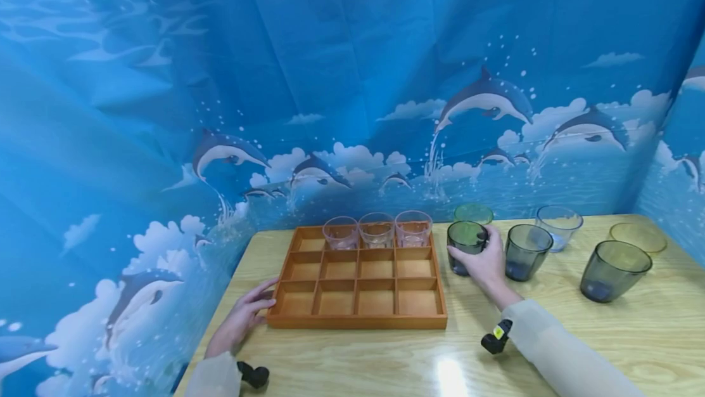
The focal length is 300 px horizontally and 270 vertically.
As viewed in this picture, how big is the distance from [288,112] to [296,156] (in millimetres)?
112

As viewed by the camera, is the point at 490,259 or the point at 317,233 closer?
the point at 490,259

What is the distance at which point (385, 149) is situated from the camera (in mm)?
658

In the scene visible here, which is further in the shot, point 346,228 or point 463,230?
point 346,228

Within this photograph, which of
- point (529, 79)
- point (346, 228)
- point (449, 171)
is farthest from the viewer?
point (346, 228)

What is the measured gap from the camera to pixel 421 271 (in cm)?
65.7

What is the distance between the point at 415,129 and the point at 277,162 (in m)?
0.333

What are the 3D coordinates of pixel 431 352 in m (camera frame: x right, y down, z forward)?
(0.140, 0.302, 0.526)

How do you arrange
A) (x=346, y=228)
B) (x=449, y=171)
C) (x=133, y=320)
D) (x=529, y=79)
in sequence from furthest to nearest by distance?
(x=346, y=228)
(x=449, y=171)
(x=529, y=79)
(x=133, y=320)

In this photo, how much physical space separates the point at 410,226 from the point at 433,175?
0.160 metres

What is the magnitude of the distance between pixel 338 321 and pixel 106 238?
1.313ft

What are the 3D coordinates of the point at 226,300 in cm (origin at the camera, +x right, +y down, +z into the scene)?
(-28.5, 25.5, 67.6)

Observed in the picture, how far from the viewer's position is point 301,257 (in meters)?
0.732

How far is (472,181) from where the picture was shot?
70.8 cm

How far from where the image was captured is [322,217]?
0.809 metres

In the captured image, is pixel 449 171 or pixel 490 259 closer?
pixel 490 259

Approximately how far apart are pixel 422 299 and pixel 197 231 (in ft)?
1.641

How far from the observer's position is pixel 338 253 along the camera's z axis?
2.318 ft

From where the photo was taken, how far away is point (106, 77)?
1.382 ft

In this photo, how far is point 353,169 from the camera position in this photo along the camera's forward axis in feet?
2.275

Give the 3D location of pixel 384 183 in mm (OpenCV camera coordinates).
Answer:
(78, -40, 730)

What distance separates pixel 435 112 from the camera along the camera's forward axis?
59.9 centimetres

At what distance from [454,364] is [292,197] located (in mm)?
531
